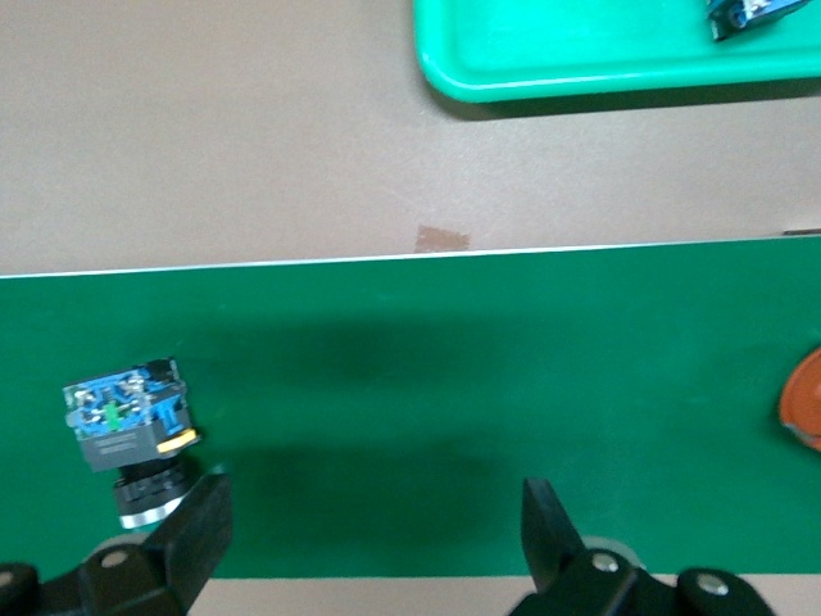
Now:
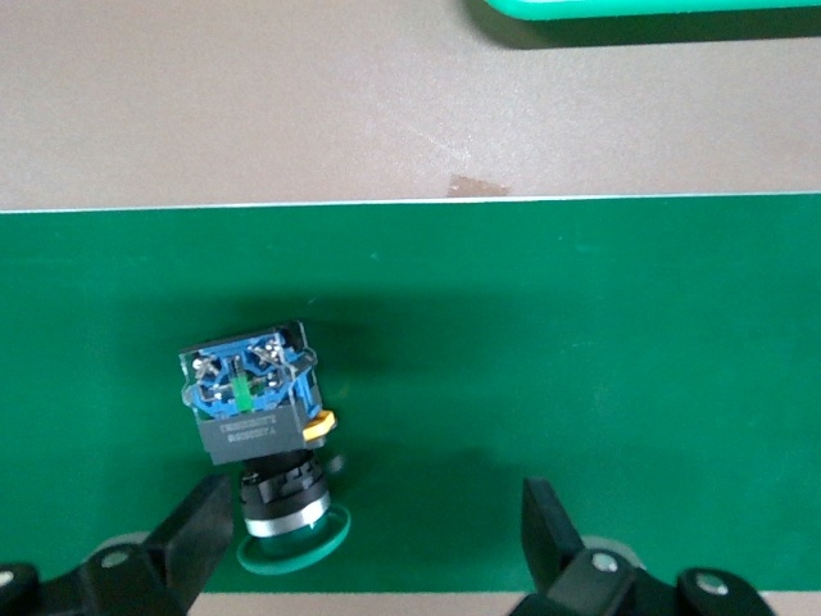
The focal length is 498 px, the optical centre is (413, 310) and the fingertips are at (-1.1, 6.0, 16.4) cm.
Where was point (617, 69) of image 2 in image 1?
[555, 135]
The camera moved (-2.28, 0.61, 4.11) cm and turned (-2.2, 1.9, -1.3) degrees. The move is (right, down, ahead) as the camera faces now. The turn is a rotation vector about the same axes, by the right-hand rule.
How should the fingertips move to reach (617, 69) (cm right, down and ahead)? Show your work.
Same point in image 1: (555, 135)
Lens distortion: small
Corrected for the turn = (555, 135) rotated by (2.2, -1.9, 1.3) degrees = (543, 118)
Parallax in x = 543 - 617 = -74 px
Pixels from centre = 543 - 413 = 130 px
Depth = (focal length × move right - pixels from centre × move ahead) / parallax = (498 × (-2.28) - 130 × 4.11) / (-74) = (-1135.44 - 534.3) / (-74) = -1669.74 / (-74) = 22.6 cm
Right of the camera ≈ 9.4 cm
Down from the camera ≈ -11.0 cm
From the fingertips = (right, down, depth) - fingertips = (9.4, -11.0, 22.6) - (-1.1, 6.0, 16.4) = (10.5, -17.0, 6.2) cm
Between the fingers? no
